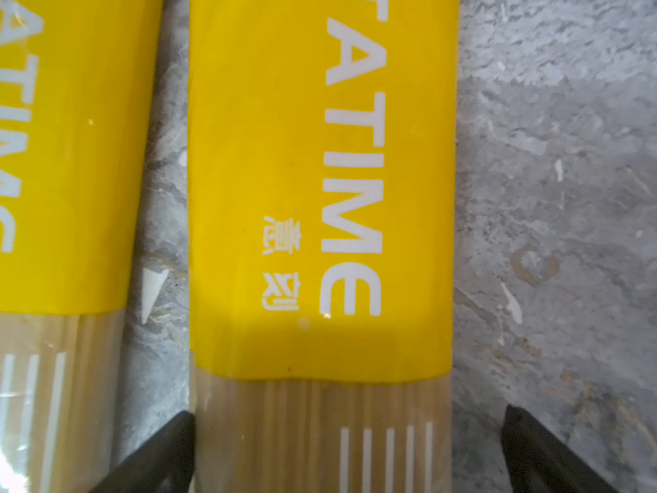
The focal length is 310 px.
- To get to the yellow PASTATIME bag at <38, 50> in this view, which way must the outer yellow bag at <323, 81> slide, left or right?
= left
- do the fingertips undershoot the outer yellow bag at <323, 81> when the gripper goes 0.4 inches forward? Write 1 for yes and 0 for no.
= 1
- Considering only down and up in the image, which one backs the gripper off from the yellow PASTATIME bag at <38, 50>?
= down
